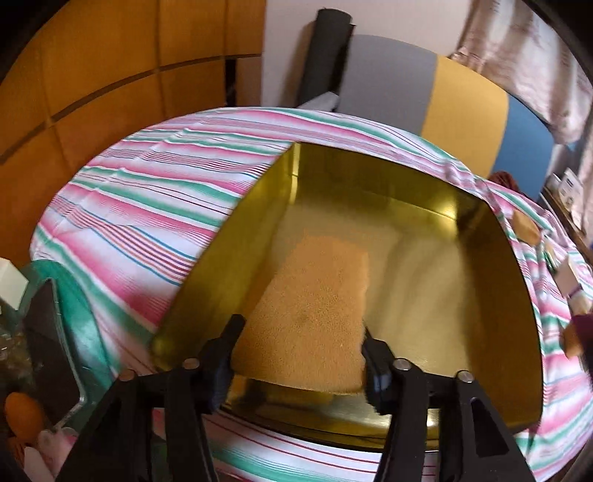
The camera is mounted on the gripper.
Depth reading at the point at (403, 88) (meters)? Leave out the unit. Answer: 0.647
Depth estimate for the point at (481, 241), please. Give it in meters. Leave out the unit. Answer: 0.221
How far away does the point at (302, 169) sit from the point where this was shot (meters)? Leave out the unit. Answer: 0.278
Check whether the point at (257, 175) lies at a greater depth than the point at (215, 234). True or false? Answer: True.
What is the true 3D distance from the point at (130, 241) to the point at (471, 243) (meters)? Leave out the unit. Answer: 0.415
Measure the point at (257, 175) to the point at (215, 234), straight line. Give it in meters. Leave out the unit. Answer: 0.172
